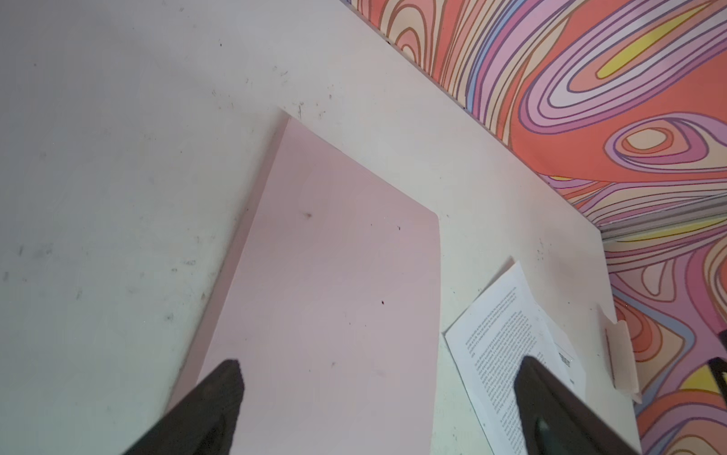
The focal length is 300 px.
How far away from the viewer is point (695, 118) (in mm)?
504

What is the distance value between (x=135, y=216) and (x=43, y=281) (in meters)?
0.06

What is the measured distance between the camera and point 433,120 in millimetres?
475

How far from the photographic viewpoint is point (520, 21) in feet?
1.43

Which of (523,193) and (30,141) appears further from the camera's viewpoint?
(523,193)

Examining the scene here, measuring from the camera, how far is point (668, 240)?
695mm

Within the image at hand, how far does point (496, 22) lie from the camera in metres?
0.44

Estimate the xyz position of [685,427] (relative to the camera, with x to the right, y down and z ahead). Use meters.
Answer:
(0.617, 0.356, 0.585)

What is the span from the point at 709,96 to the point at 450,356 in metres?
0.59

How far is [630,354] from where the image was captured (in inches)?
22.02

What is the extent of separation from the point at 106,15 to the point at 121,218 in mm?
167

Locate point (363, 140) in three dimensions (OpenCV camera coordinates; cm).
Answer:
(0.1, -10.5, 38.3)

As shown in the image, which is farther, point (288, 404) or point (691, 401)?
point (691, 401)

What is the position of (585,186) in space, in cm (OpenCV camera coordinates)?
(52.5, -9.1, 69.3)

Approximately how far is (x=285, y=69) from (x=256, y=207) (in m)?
0.17

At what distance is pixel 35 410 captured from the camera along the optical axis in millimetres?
187

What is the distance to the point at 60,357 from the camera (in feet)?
0.65

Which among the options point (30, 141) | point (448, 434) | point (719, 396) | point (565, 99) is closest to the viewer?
point (30, 141)

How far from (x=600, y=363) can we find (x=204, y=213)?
2.336 ft

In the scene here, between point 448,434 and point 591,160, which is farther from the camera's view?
point 591,160

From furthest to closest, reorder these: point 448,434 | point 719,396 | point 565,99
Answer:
1. point 719,396
2. point 565,99
3. point 448,434

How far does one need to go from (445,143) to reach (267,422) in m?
0.41

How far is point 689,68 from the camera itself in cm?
44.1
